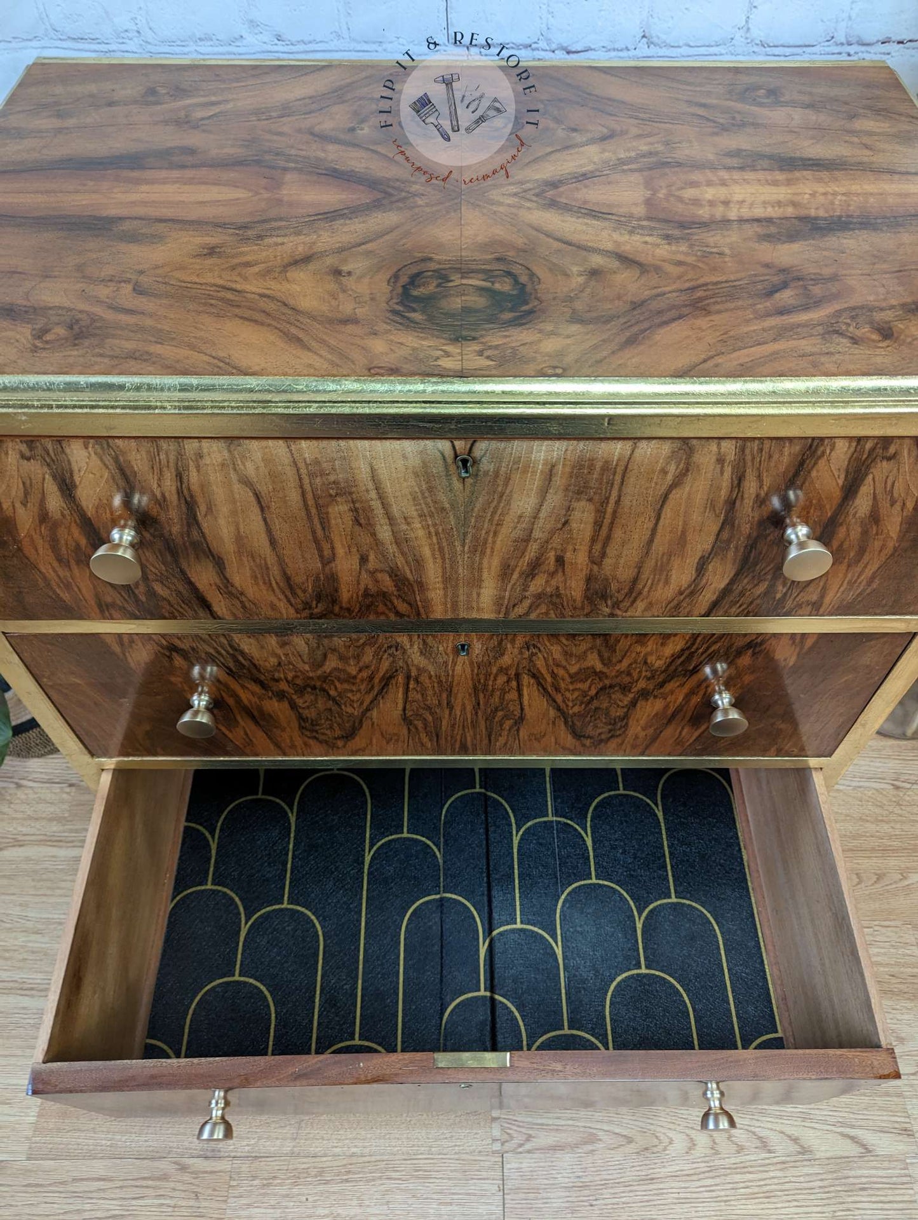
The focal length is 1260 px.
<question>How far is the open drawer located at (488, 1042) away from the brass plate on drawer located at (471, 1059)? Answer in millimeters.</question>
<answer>Around 230 millimeters.</answer>
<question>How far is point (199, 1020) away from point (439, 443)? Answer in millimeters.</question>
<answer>Around 639 millimeters.</answer>
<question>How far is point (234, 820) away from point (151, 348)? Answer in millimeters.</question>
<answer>Around 579 millimeters.</answer>
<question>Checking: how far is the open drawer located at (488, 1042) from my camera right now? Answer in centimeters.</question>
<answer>Maybe 119.4 centimeters.</answer>
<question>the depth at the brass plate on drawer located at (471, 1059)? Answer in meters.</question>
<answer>Maybe 0.973 meters.</answer>
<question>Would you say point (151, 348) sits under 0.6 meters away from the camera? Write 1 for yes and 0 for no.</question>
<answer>0</answer>
